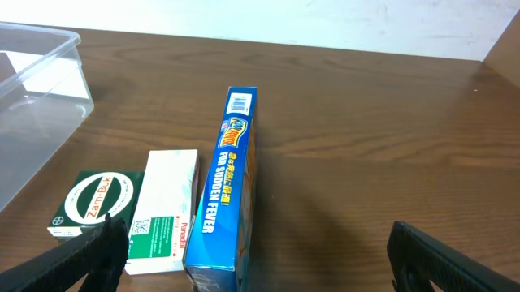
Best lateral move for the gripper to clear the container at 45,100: right.
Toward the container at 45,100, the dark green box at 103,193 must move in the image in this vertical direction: up.
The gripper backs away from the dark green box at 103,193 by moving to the right.
